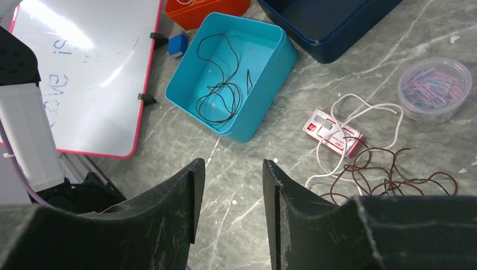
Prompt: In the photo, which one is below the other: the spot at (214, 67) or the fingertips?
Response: the fingertips

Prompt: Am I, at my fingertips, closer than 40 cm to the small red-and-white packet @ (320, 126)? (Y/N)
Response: Y

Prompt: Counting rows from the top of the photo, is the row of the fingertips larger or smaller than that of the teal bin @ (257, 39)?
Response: larger

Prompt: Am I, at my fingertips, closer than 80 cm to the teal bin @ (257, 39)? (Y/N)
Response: Y

